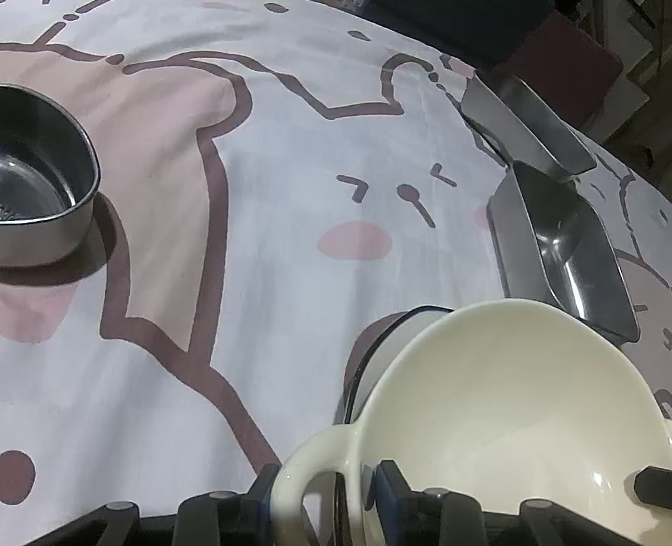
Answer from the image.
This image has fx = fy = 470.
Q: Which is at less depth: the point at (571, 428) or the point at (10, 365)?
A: point at (10, 365)
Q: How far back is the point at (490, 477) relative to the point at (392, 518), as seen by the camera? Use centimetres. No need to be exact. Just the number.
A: 9
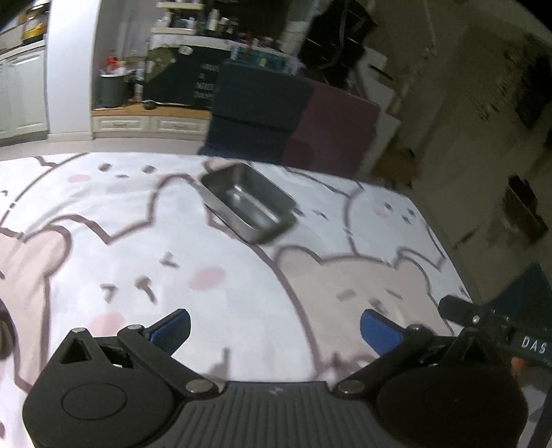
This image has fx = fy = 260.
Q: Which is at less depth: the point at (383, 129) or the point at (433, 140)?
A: point at (383, 129)
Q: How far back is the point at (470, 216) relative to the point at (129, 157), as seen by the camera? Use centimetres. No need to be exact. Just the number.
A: 161
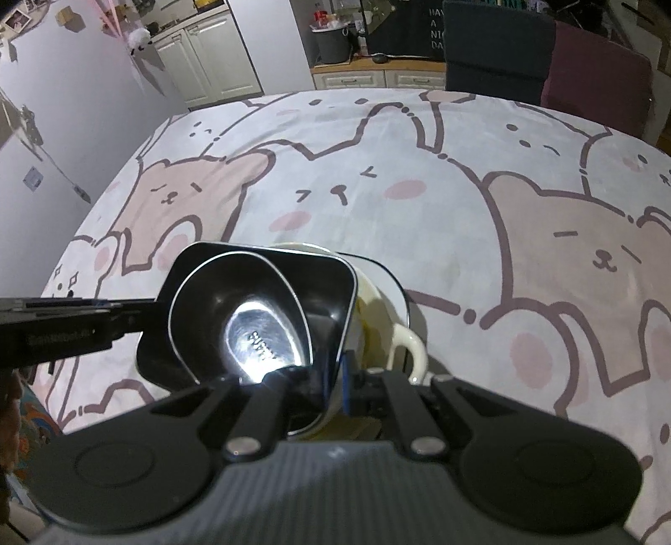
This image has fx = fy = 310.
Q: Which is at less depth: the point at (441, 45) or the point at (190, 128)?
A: point at (190, 128)
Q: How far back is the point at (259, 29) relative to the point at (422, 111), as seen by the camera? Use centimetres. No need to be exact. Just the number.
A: 113
